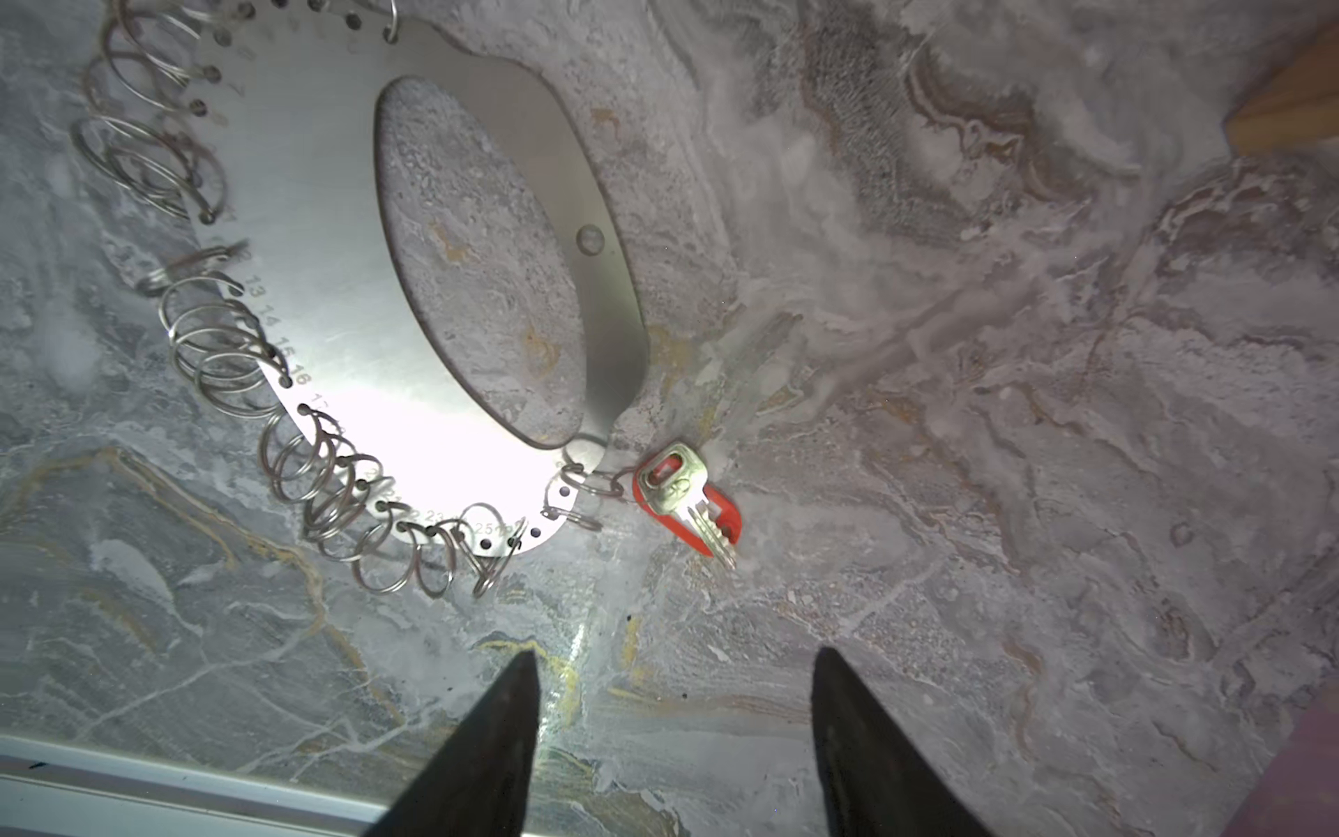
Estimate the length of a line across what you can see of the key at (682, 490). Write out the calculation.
Actual size: about 4.7 cm
Opposite edges: (646, 462), (738, 535)
Size in pixels = sqrt((738 - 646)^2 + (535 - 462)^2) = 117 px
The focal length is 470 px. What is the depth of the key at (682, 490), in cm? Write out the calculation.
Depth = focal length * actual size / size in pixels = 470 * 4.7 / 117 = 18.9 cm
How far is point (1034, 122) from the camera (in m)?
0.17
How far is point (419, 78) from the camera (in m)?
0.14
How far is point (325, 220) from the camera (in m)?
0.15
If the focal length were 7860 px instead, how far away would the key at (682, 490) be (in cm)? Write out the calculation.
Depth = focal length * actual size / size in pixels = 7860 * 4.7 / 117 = 315.7 cm
